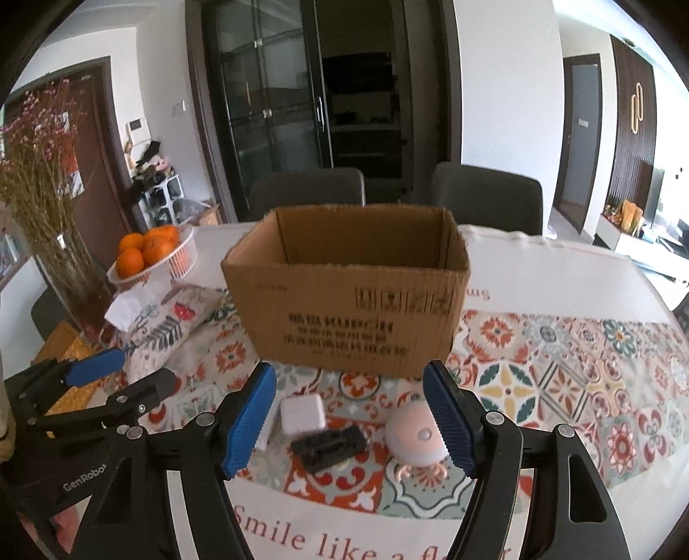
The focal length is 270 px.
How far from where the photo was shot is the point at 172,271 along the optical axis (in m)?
0.470

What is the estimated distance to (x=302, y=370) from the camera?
0.316 metres

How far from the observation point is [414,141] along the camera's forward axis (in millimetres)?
1326

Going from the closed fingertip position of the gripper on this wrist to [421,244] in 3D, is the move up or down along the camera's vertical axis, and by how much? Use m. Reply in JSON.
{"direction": "up", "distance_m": 0.103}

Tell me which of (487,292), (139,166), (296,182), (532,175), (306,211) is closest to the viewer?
(306,211)

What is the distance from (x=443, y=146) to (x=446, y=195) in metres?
0.861

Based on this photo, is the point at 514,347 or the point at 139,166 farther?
the point at 139,166

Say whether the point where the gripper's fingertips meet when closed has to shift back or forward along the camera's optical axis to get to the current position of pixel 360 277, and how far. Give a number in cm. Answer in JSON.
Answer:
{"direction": "forward", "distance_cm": 7.9}

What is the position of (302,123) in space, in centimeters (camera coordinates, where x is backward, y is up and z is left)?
(-127.5, 99.5, 26.7)

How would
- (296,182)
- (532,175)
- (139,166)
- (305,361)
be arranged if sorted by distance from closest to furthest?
(305,361)
(296,182)
(532,175)
(139,166)

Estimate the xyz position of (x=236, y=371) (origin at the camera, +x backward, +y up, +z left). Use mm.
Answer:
(-317, -99, 147)

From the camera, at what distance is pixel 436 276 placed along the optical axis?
19.3 centimetres

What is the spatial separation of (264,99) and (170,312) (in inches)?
58.71

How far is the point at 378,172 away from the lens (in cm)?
265.2

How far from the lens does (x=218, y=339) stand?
36.7 cm

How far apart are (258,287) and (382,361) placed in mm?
146

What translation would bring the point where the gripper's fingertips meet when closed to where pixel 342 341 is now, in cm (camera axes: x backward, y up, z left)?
(-13.5, -0.9, 0.7)

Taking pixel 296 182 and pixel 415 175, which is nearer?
pixel 296 182

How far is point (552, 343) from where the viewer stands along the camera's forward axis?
0.297 meters

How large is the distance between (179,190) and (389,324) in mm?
1985

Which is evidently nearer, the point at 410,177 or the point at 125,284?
the point at 125,284

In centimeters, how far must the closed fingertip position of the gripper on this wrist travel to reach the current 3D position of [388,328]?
11.5

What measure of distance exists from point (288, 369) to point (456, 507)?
0.250 meters

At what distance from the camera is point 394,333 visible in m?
0.240

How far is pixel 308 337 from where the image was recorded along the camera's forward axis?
0.272m

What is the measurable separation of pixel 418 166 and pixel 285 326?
1.493m

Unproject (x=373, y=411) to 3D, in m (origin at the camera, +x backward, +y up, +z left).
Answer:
(-0.267, -0.124, -0.027)
